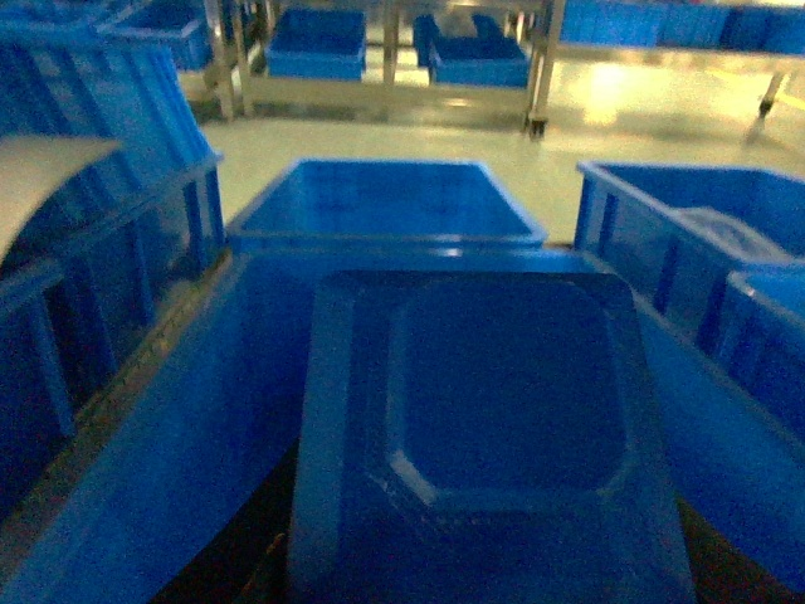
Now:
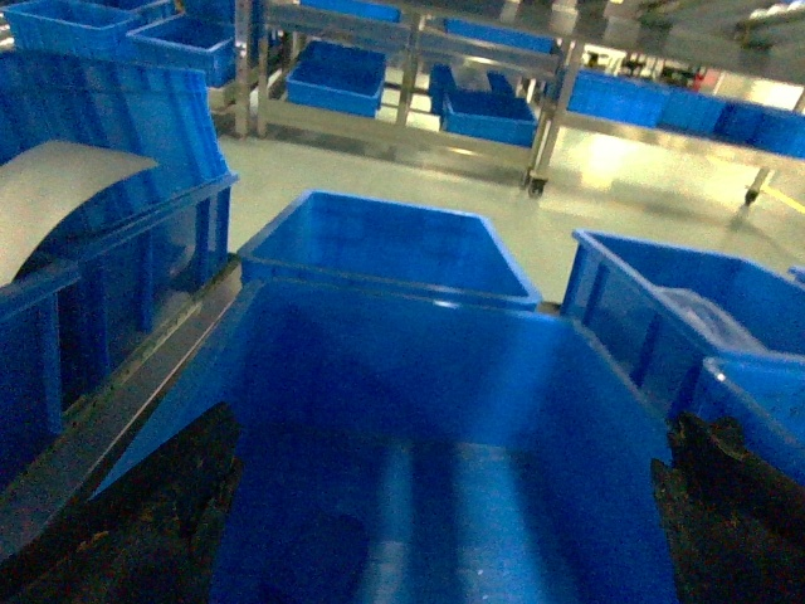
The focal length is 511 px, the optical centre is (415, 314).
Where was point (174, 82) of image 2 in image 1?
[137, 62]
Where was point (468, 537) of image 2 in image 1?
hidden
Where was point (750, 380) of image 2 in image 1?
[779, 291]
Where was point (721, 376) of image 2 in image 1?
[749, 292]
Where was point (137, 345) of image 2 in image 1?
[143, 338]
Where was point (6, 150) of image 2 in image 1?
out of view
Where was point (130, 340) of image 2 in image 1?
[134, 334]
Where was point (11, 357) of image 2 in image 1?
[5, 364]
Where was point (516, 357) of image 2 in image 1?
hidden
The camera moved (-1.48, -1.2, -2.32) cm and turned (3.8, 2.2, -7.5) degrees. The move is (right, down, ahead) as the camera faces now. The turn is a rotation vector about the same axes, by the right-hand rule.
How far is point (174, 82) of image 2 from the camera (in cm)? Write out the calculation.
In image 1: (137, 62)
Lens distortion: small
Corrected for the turn = (137, 62) rotated by (-3.8, -2.2, 7.5) degrees = (154, 64)
Disparity in x = 154 - 174 = -20 px
Pixels from centre = 154 - 415 = -261 px
Depth = (focal length × move right - pixels from centre × move ahead) / disparity = (511 × (-1.48) - (-261) × (-2.32)) / (-20) = (-756.28 - 605.52) / (-20) = -1361.8 / (-20) = 68.1 cm
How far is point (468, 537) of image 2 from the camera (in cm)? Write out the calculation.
In image 1: hidden, so can't triangulate
Depth by eye ≈ 43.9 cm
